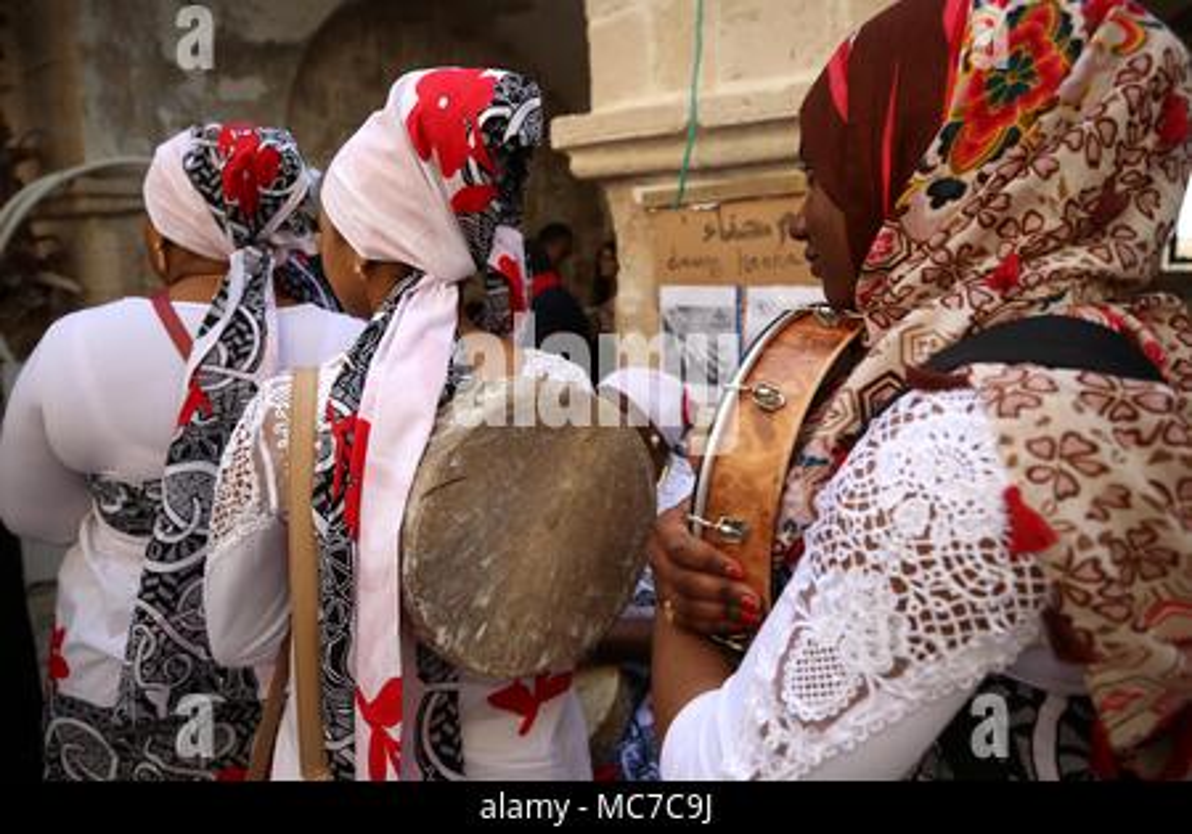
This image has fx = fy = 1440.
(1) What's the camera's distance to the woman in patterned headscarf at (377, 440)?
Solution: 1.5 metres
(2) Between the red and white headscarf at (406, 356) and point (117, 462), which is nearer the lens?
Solution: The red and white headscarf at (406, 356)
(3) Determine whether point (35, 435) is positioned at a distance of less than 4 metres from the camera.
Solution: Yes
(4) The frame drum at (764, 435) — depth?
Solution: 1.3 metres
(5) Please determine whether point (91, 642) is closer to the camera than point (486, 191).
Solution: No
(6) Tell me the distance from the viewpoint to the drum skin.
Solution: 1.6 metres
(7) Along the viewing direction, how far away is the white dress at (268, 610)?
Solution: 1.6 metres
(8) Checking: how far is the frame drum at (764, 435) from the white dress at (268, 610)?
Solution: 0.6 metres
